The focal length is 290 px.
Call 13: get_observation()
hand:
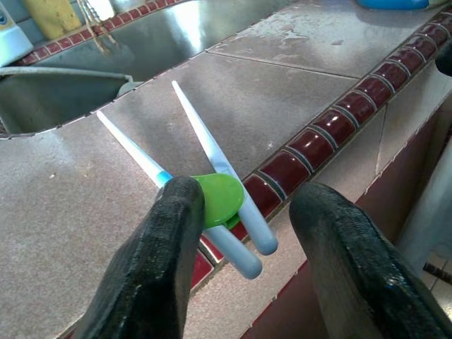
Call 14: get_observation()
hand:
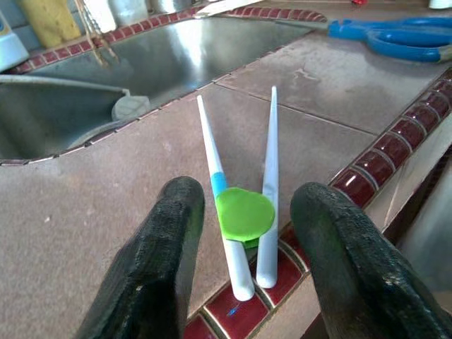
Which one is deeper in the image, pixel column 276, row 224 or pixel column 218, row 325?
Pixel column 276, row 224 is farther.
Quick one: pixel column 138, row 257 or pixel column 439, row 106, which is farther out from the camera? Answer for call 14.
Pixel column 439, row 106.
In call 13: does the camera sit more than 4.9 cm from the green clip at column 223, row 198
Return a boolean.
True
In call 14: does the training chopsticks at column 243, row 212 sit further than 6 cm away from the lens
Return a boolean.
True
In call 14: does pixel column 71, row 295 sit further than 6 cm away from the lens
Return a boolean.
True
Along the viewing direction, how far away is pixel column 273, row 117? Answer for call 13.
Approximately 15.3 cm.
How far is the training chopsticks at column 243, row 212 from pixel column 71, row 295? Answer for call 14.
I'd say 7.5 cm.
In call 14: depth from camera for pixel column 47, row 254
Roughly 13.0 cm.
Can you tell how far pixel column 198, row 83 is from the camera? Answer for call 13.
It's 20.3 cm away.
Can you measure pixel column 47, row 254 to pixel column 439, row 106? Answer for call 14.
The distance is about 23.5 cm.
